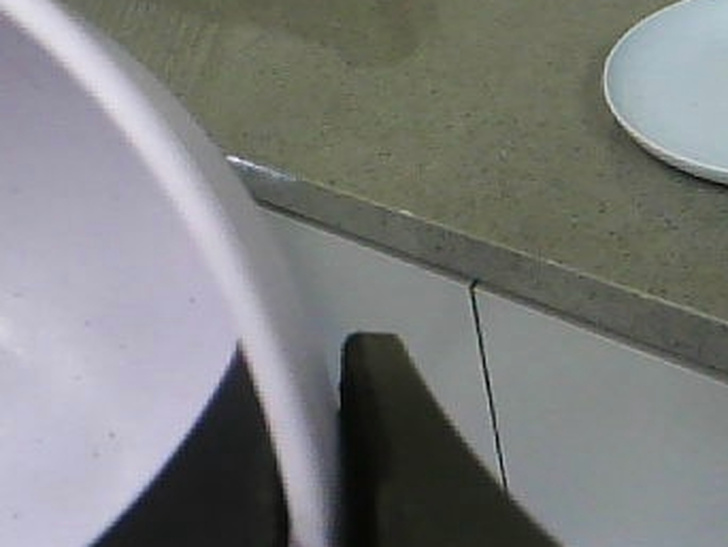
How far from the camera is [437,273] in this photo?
2.506 ft

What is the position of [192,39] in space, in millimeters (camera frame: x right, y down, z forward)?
(-160, -218, 957)

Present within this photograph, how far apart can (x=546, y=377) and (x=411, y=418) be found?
0.684m

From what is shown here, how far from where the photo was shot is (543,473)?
2.811 feet

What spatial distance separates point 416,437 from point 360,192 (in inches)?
26.10

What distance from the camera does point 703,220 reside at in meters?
0.670

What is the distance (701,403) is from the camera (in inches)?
26.72

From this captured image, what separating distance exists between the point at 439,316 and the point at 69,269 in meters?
0.652

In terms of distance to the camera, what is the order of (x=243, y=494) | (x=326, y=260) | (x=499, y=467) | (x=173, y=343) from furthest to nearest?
(x=499, y=467) → (x=326, y=260) → (x=173, y=343) → (x=243, y=494)

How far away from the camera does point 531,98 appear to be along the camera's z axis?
794 millimetres

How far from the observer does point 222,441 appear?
90mm

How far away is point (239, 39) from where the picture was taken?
94.0 cm

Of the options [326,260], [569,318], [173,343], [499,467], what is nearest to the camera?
[173,343]

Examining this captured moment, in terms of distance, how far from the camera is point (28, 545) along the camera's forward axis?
0.535 ft

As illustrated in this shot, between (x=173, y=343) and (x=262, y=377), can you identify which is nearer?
(x=262, y=377)

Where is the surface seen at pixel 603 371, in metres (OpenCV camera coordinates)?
(0.159, 0.064, 0.718)

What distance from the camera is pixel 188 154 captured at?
0.098 metres

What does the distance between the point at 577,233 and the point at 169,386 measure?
0.555 metres

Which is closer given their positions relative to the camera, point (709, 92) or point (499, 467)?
point (709, 92)

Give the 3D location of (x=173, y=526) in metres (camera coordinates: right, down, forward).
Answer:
(-0.014, 0.018, 0.078)

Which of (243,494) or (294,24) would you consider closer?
(243,494)

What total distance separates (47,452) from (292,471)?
0.086 metres
